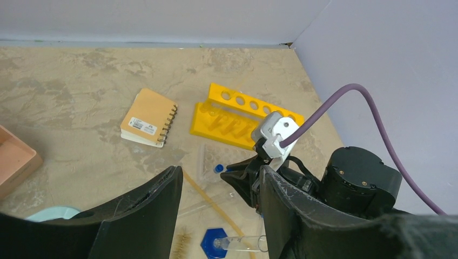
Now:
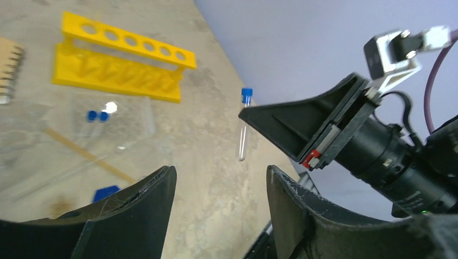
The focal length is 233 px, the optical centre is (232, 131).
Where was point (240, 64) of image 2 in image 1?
[341, 124]
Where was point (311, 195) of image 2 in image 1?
on the gripper
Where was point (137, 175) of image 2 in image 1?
[239, 222]
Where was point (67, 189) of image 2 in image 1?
[188, 224]
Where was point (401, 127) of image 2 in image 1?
moved
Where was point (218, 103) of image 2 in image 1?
[317, 162]
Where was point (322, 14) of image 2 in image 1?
[449, 86]
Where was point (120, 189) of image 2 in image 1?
[225, 232]
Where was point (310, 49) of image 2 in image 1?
[429, 120]
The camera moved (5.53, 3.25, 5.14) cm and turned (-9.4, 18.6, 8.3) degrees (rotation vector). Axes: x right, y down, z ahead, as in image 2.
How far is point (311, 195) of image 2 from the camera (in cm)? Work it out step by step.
Match in image 1: it moves with the camera, so can't triangulate
Depth ≈ 9.4 cm
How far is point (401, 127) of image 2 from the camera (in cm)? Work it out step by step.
Match in image 1: it moved, so can't triangulate
Depth ≈ 22.0 cm
